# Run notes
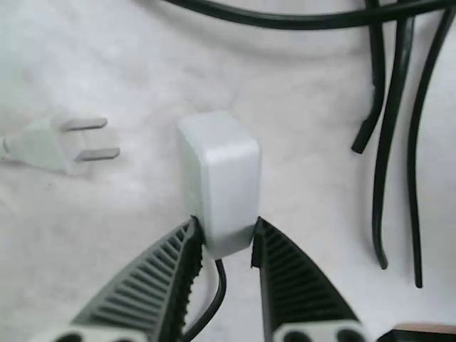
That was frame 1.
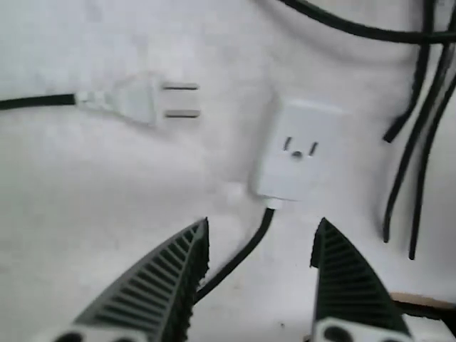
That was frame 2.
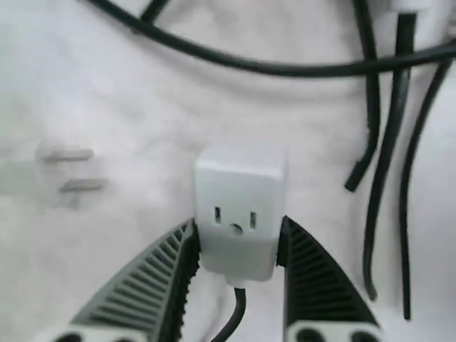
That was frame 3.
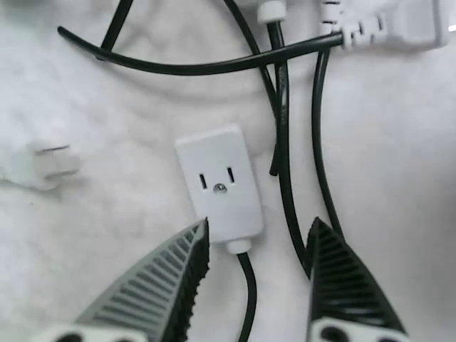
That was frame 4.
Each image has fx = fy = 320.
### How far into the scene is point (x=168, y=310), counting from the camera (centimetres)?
roughly 8.3 centimeters

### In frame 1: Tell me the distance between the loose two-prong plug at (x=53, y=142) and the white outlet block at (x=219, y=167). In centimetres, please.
roughly 6.3 centimeters

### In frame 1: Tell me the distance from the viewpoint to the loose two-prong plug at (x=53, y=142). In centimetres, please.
roughly 11.5 centimeters

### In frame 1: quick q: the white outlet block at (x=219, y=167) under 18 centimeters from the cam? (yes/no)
yes

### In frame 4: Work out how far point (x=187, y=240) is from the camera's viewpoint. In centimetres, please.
roughly 11.3 centimeters

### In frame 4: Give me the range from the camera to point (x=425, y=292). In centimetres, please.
roughly 15.1 centimeters

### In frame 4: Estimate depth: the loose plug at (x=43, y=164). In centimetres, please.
roughly 15.6 centimeters

